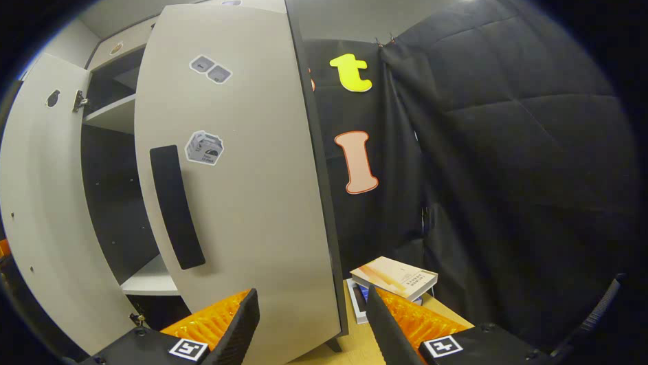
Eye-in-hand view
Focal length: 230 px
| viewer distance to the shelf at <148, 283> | 29.1 cm |
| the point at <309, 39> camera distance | 95.0 cm |
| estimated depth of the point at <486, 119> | 59.9 cm |
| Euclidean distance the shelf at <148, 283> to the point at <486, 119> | 111.6 cm |
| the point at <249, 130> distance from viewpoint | 26.6 cm |
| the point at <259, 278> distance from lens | 26.2 cm |
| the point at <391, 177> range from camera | 101.3 cm |
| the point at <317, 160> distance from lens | 33.0 cm |
